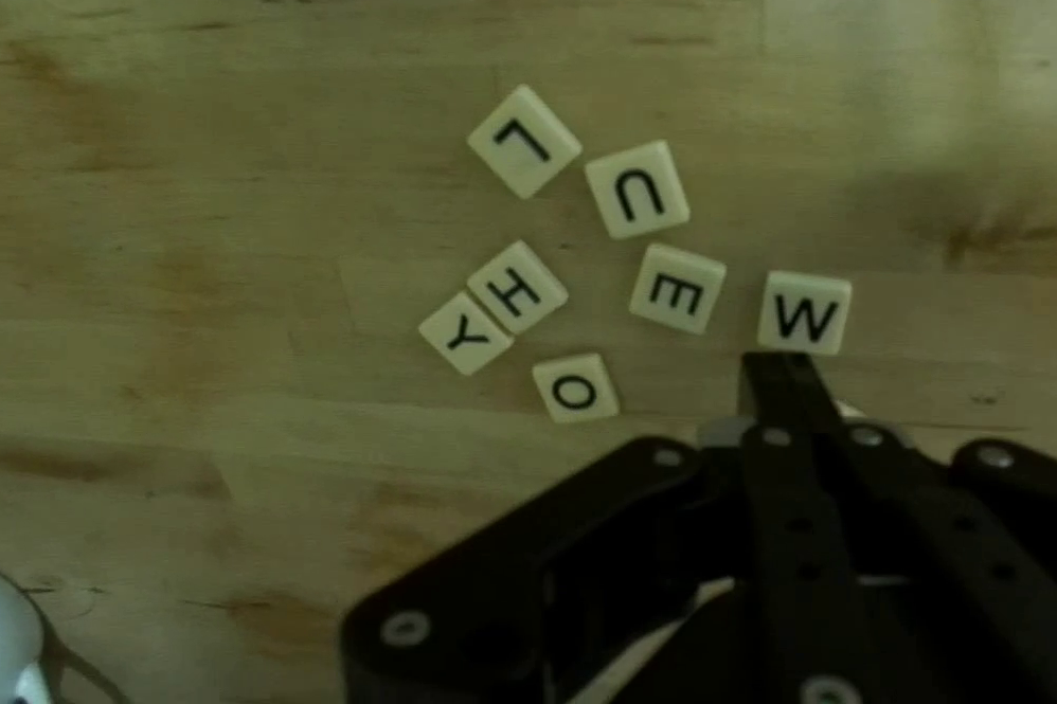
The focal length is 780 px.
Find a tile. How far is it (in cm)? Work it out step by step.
Location: (680, 282)
Endpoints: (637, 276), (715, 300)
Apparent size = √((715 - 637)² + (300 - 276)²) = 82 px
Actual size ≈ 1.9 cm
Depth = focal length · actual size / apparent size = 780 · 1.9 / 82 = 18.1 cm
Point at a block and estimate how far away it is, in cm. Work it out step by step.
Location: (524, 141)
Endpoints: (494, 111), (555, 174)
Apparent size = √((555 - 494)² + (174 - 111)²) = 88 px
Actual size ≈ 1.9 cm
Depth = focal length · actual size / apparent size = 780 · 1.9 / 88 = 16.8 cm
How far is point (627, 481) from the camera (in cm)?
11.3
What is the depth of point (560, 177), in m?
0.176
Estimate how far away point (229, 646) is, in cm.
30.8
